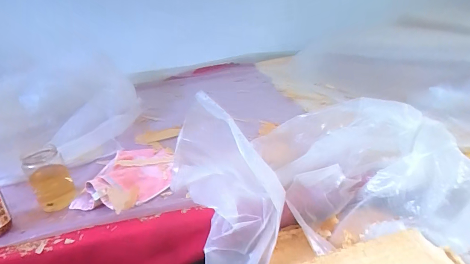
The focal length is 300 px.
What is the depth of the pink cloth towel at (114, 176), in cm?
74.6
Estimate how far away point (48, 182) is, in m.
0.64
